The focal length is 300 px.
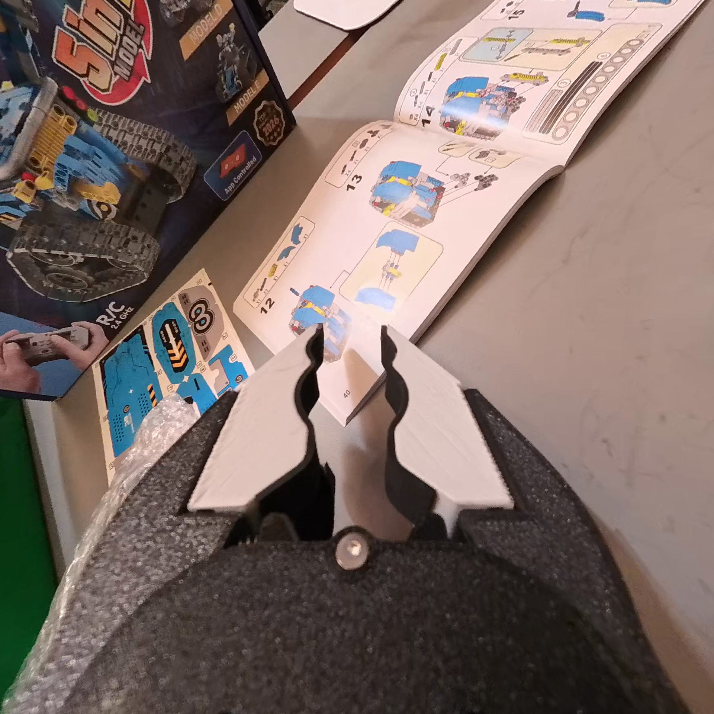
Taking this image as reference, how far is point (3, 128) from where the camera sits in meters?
0.157

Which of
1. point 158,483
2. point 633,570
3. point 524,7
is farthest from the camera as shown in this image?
point 524,7

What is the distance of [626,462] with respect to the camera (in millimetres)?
115

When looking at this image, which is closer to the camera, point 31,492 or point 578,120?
point 578,120

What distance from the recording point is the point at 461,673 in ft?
0.129

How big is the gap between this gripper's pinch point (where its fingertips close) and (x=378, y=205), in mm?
83

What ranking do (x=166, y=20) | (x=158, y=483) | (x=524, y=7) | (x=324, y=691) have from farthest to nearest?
(x=524, y=7)
(x=166, y=20)
(x=158, y=483)
(x=324, y=691)

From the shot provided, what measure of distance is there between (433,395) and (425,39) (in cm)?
31.4

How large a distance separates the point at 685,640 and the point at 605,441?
0.062 metres

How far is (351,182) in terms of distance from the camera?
0.635 ft

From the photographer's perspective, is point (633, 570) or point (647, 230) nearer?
point (633, 570)

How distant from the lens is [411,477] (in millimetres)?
69

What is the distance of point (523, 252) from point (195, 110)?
0.239m

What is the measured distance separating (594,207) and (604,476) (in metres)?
0.129

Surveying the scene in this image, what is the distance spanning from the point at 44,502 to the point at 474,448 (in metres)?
0.313

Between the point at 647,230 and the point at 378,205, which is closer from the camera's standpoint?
the point at 647,230

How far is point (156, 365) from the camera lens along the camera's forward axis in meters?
0.230

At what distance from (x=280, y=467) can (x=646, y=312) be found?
0.525 feet

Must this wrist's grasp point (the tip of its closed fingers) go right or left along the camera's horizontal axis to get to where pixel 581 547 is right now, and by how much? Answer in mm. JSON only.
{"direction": "right", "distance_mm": 42}

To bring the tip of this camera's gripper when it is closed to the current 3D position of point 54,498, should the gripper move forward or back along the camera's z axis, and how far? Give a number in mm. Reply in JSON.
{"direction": "forward", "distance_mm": 68}

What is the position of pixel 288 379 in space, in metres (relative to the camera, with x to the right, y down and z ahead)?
(-0.022, 0.007, 0.098)

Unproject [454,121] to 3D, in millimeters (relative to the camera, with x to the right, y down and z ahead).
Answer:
(63, -152, 193)

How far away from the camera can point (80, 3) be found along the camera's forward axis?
152 millimetres

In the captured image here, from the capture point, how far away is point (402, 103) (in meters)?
0.213

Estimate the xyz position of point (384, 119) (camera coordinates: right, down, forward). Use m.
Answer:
(0.021, -0.183, 0.231)

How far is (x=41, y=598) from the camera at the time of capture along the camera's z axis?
18.0cm

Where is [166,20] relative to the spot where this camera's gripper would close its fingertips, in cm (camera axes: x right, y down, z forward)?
(-11.2, -18.4, 2.4)
